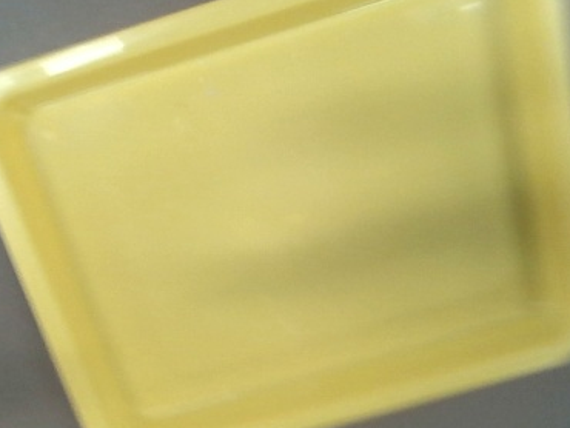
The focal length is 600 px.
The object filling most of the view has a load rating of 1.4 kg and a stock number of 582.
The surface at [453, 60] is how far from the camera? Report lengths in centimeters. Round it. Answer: 37
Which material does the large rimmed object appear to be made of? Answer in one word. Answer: Plastic
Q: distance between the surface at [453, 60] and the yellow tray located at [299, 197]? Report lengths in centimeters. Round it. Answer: 12
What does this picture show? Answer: A blurry view of an empty yellow tray, tilted in the frame, on a grey surface.
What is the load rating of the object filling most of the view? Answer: Its load rating is 1.4 kg.
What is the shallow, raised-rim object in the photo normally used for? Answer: It is normally used for holding or carrying things.
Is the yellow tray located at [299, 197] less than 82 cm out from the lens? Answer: Yes
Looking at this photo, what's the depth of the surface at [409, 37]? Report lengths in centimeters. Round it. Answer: 36
